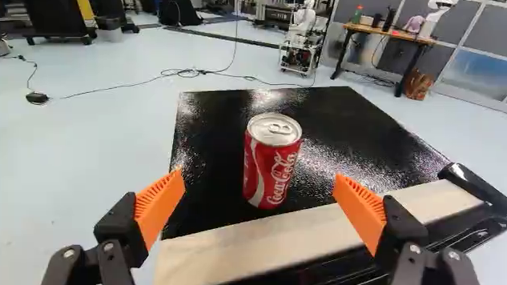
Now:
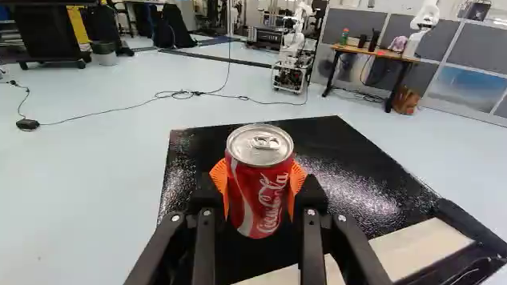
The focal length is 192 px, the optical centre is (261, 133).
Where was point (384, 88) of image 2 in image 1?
[396, 72]
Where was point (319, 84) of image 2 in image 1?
[328, 66]
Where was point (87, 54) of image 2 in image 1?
[93, 29]
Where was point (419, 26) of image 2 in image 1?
[438, 4]
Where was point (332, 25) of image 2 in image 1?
[346, 2]
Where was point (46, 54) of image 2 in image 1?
[52, 29]
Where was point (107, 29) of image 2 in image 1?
[112, 4]
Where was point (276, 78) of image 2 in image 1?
[284, 58]
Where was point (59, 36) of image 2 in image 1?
[64, 10]
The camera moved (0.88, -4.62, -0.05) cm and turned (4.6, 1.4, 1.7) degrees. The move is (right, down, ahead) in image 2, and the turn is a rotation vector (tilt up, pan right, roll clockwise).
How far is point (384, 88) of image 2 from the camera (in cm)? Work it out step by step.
Match in image 1: (396, 72)
Lens distortion: small
With the camera's turn undone = (396, 72) rotated by (-4.6, -1.4, -1.7) degrees = (385, 86)
Disparity in y = 86 − 88 = -2 px, too small to triangulate
Estimated depth ≈ 304.4 cm
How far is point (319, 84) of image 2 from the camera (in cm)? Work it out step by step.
Match in image 1: (328, 66)
Lens distortion: small
With the camera's turn undone = (328, 66) rotated by (-4.6, -1.4, -1.7) degrees = (319, 82)
Disparity in y = 82 − 84 = -2 px, too small to triangulate
Estimated depth ≈ 348.2 cm
